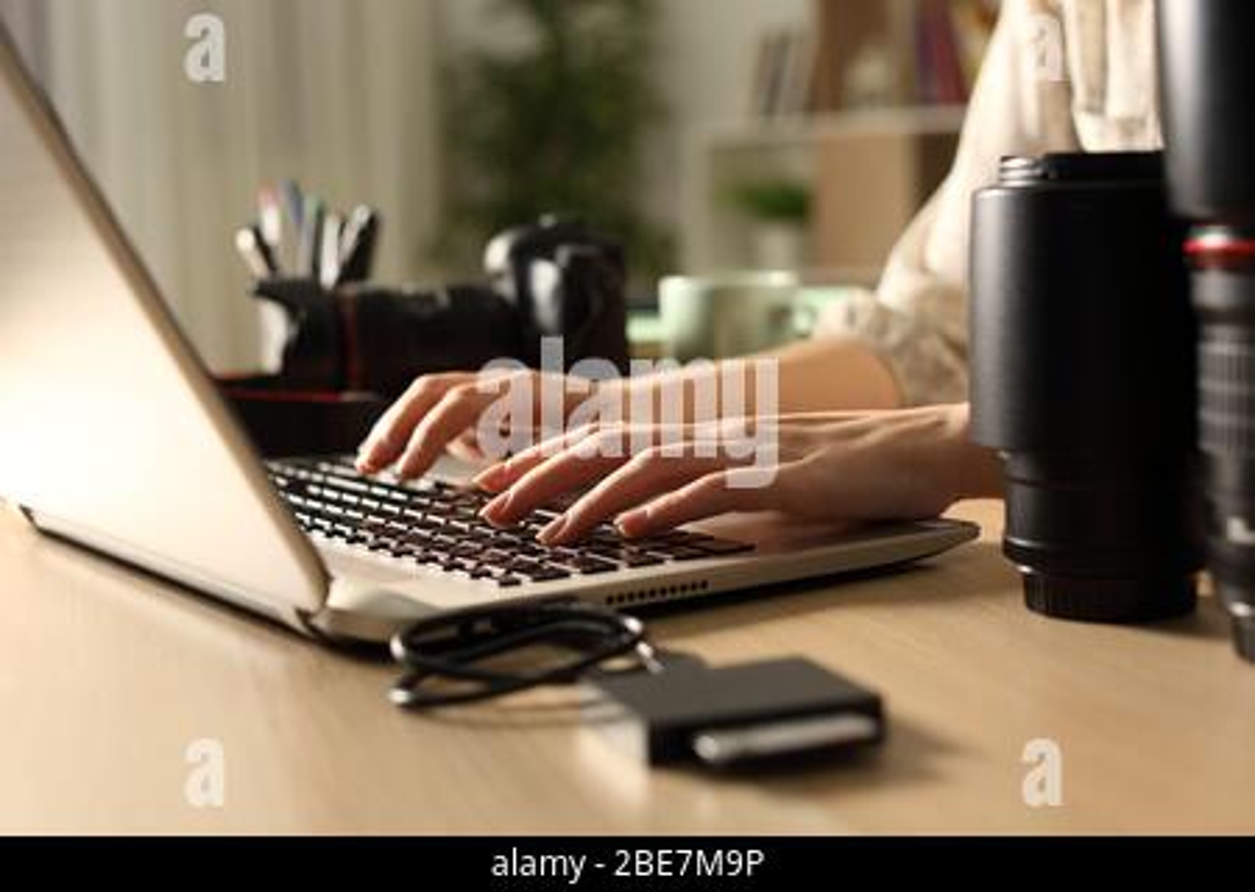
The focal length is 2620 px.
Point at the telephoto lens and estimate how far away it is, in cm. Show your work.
Pixel: (1089, 383)
Edge pixels: (1061, 154), (1116, 623)
Size in the image = √((1116 - 1061)² + (623 - 154)²) = 472 px
Physical size ≈ 13.3 cm
Depth = focal length × physical size / size in the image = 2620 × 13.3 / 472 = 73.8 cm
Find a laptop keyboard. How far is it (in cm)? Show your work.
Pixel: (458, 528)
Edge pixels: (274, 483), (748, 550)
Size in the image = √((748 - 274)² + (550 - 483)²) = 479 px
Physical size ≈ 16.0 cm
Depth = focal length × physical size / size in the image = 2620 × 16.0 / 479 = 87.5 cm
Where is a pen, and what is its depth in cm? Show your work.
Pixel: (294, 221)
Edge pixels: (291, 179), (294, 274)
Size in the image = √((294 - 291)² + (274 - 179)²) = 95 px
Physical size ≈ 6.3 cm
Depth = focal length × physical size / size in the image = 2620 × 6.3 / 95 = 173.7 cm
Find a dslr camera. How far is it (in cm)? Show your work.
Pixel: (458, 316)
Edge pixels: (285, 349), (626, 285)
Size in the image = √((626 - 285)² + (349 - 285)²) = 347 px
Physical size ≈ 17.3 cm
Depth = focal length × physical size / size in the image = 2620 × 17.3 / 347 = 130.6 cm
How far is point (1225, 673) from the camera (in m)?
0.714
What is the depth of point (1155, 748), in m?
0.656
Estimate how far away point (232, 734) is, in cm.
68.4
